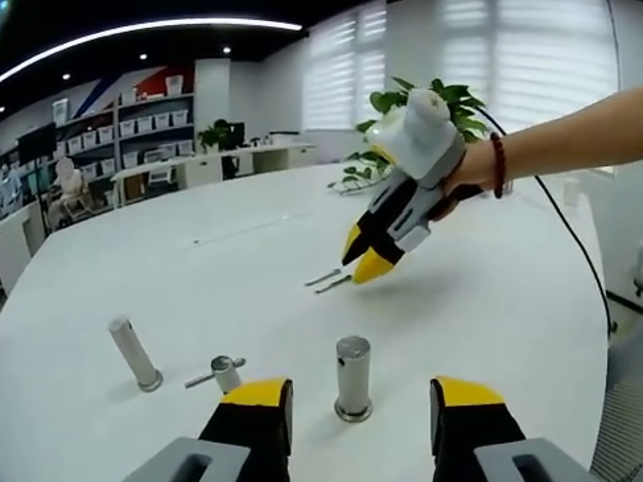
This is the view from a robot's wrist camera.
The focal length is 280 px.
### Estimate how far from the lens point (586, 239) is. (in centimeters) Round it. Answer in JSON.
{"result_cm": 45}

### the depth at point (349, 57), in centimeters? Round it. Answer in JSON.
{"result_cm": 307}

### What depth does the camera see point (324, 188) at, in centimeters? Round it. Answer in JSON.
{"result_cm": 83}

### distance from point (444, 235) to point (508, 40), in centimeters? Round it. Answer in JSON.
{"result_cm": 240}

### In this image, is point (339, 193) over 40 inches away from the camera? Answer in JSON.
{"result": false}

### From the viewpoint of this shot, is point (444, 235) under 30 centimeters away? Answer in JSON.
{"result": false}

